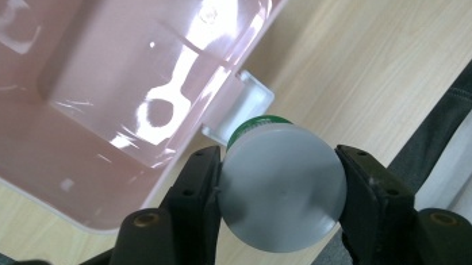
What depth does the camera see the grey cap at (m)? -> 0.090
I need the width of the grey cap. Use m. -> 0.040
